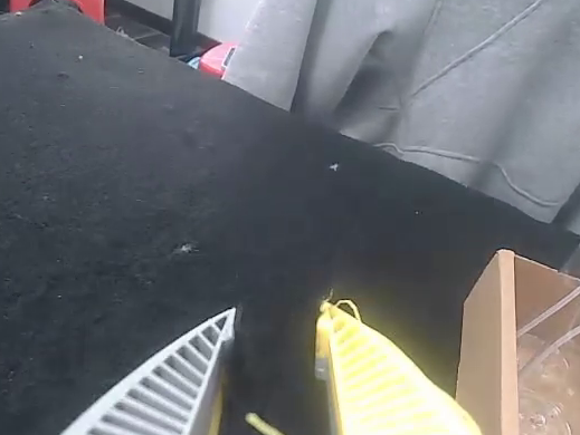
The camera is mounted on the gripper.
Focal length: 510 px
d_depth(the spot at pixel 278,100, the spot at pixel 62,78) (cm): 14.3
lens-to-spot at pixel 9,287 distance (cm): 26.7
est. distance the spot at pixel 62,78 to the spot at pixel 526,16 (cm): 44.5
Distance (the spot at pixel 212,228, the spot at pixel 9,287) (cm): 12.5
distance camera to the spot at pixel 83,429 (cm): 8.3
more remote of the spot at pixel 526,16 and the spot at pixel 405,348: spot at pixel 526,16
